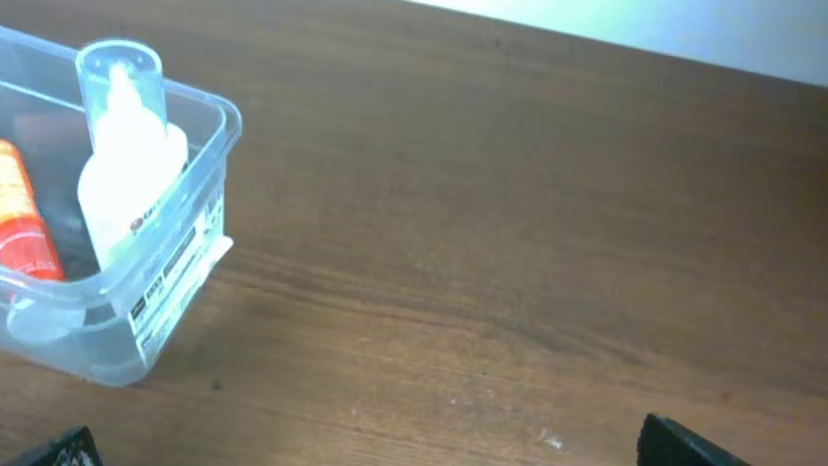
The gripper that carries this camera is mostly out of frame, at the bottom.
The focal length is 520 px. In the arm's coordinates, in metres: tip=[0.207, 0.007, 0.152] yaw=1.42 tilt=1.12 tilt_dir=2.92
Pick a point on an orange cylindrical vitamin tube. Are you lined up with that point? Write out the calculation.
Orange cylindrical vitamin tube: at (23, 242)
Spot straight below the gripper: below the picture
Error right in the picture ~ -0.155 m
Error up in the picture ~ 0.147 m
Picture right, in the arm's axes = (cos(yaw), sin(yaw)) = (cos(1.42), sin(1.42)) = (0.150, 0.989)
Picture up, in the arm's axes = (-sin(yaw), cos(yaw)) = (-0.989, 0.150)
Move = error right * picture right + error up * picture up = -0.155 * (0.150, 0.989) + 0.147 * (-0.989, 0.150) = (-0.169, -0.131) m
Target = tip + move = (0.207, 0.007) + (-0.169, -0.131) = (0.038, -0.124) m
Length of the move = sqrt((-0.169)**2 + (-0.131)**2) = 0.214 m
Lined up (within 0.02 m)? 0.214 >= 0.02, so no
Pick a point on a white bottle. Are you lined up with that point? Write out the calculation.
White bottle: at (140, 146)
Spot straight below the gripper: below the picture
Error right in the picture ~ -0.080 m
Error up in the picture ~ 0.142 m
Picture right, in the arm's axes = (cos(yaw), sin(yaw)) = (cos(1.42), sin(1.42)) = (0.150, 0.989)
Picture up, in the arm's axes = (-sin(yaw), cos(yaw)) = (-0.989, 0.150)
Move = error right * picture right + error up * picture up = -0.080 * (0.150, 0.989) + 0.142 * (-0.989, 0.150) = (-0.152, -0.058) m
Target = tip + move = (0.207, 0.007) + (-0.152, -0.058) = (0.055, -0.051) m
Length of the move = sqrt((-0.152)**2 + (-0.058)**2) = 0.163 m
Lined up (within 0.02 m)? 0.163 >= 0.02, so no
